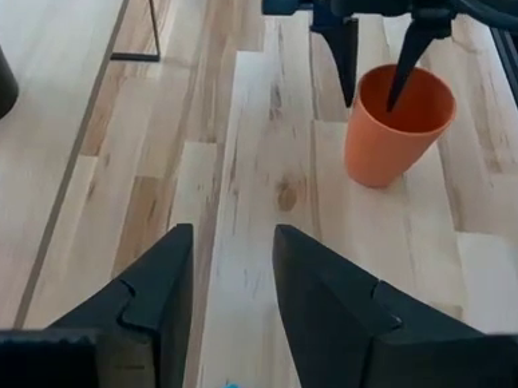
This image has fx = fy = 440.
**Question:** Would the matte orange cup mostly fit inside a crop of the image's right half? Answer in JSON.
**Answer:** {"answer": "yes"}

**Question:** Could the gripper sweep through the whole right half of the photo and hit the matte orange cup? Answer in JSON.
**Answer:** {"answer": "yes"}

